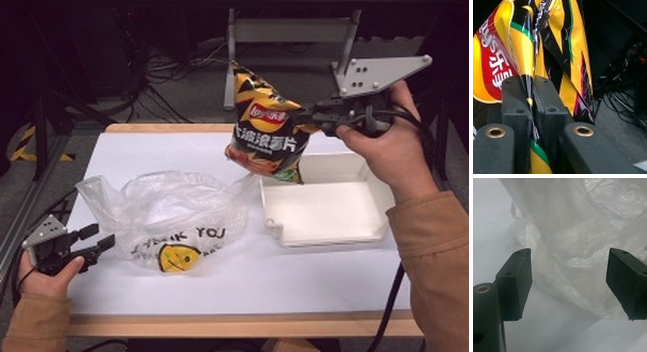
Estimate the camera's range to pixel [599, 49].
1.71 m.
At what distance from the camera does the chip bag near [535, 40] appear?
0.10 m.
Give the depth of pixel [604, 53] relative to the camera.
1.71 m.
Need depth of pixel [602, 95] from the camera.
1.99 m.
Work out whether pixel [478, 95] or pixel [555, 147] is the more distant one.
Pixel [478, 95].
